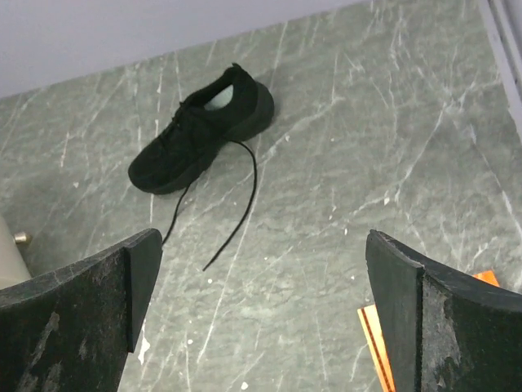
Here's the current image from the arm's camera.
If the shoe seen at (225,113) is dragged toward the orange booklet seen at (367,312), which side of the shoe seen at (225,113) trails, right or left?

left

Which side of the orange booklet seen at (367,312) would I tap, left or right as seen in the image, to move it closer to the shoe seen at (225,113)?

right

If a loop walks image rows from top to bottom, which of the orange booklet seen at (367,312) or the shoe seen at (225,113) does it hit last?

the orange booklet

